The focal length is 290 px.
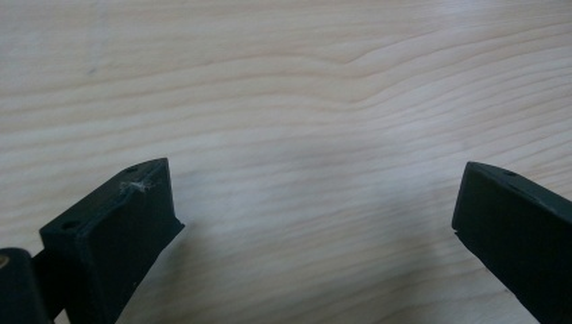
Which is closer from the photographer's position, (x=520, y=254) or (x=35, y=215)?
(x=520, y=254)

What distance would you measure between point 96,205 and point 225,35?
0.380 ft

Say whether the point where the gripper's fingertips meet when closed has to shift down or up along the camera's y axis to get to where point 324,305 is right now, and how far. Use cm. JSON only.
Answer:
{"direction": "down", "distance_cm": 3.9}

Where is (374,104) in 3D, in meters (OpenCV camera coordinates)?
(0.040, -0.026, 0.131)

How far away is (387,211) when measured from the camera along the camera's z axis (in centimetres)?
10.7

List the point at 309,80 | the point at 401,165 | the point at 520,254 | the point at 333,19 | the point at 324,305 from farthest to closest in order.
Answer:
the point at 333,19 > the point at 309,80 > the point at 401,165 > the point at 324,305 > the point at 520,254

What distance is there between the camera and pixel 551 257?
61mm

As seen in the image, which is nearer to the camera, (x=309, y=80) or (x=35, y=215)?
(x=35, y=215)

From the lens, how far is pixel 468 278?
0.315 feet

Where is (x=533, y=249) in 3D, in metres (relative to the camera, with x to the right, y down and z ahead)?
(0.056, 0.020, 0.065)

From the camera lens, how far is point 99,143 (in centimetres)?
11.7

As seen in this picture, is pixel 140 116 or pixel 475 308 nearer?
pixel 475 308

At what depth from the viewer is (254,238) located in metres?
0.101

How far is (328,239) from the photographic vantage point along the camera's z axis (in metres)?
0.102

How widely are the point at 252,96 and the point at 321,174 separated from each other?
48mm

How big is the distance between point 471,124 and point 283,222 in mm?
93

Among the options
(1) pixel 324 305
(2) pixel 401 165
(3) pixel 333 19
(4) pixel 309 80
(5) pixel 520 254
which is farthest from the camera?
(3) pixel 333 19

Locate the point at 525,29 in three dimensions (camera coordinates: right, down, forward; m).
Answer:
(0.133, -0.073, 0.160)

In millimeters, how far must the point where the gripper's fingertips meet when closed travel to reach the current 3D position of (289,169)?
10

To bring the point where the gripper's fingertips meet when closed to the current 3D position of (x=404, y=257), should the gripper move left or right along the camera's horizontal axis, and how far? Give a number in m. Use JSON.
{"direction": "right", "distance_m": 0.030}

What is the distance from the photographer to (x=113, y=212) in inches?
2.47

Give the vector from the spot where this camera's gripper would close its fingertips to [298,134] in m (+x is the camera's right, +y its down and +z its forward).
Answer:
(-0.005, -0.018, 0.010)

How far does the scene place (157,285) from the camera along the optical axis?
93 mm

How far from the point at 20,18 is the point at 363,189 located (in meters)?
0.195

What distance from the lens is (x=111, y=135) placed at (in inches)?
4.70

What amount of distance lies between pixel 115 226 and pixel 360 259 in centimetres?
7.4
